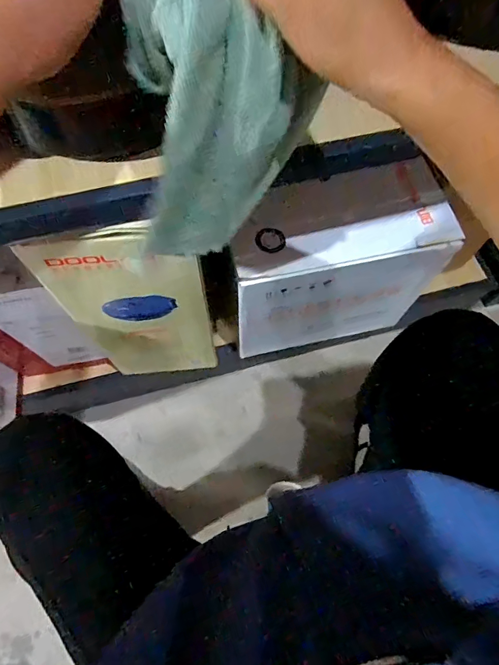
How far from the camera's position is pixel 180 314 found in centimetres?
64.5

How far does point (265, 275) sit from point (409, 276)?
0.881ft

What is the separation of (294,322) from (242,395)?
33.1 cm

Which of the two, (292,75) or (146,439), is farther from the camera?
(146,439)

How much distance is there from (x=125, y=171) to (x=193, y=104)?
0.557ft

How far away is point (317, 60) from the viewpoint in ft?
0.773

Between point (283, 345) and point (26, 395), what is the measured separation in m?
0.498

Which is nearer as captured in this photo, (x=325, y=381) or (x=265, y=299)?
(x=265, y=299)

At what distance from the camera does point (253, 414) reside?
3.177 feet

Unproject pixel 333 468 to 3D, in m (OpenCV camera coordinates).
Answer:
(0.184, 0.299, 0.891)

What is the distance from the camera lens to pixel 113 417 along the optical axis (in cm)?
88.1

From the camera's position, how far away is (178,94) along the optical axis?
236mm

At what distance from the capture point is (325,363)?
0.936 meters

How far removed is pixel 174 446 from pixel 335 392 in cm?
38.9

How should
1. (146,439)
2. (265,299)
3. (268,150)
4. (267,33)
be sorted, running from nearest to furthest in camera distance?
1. (267,33)
2. (268,150)
3. (265,299)
4. (146,439)

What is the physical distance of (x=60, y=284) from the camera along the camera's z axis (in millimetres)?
486

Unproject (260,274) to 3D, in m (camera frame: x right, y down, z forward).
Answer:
(0.015, -0.079, 0.552)

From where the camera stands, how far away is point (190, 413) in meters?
0.949

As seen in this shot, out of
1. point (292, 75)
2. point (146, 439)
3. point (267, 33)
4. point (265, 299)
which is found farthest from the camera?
point (146, 439)

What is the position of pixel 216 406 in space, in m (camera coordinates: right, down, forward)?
(-0.078, 0.176, 0.963)

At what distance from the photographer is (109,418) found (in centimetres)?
87.5

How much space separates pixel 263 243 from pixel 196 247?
24.7 centimetres

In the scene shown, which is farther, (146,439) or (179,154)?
(146,439)
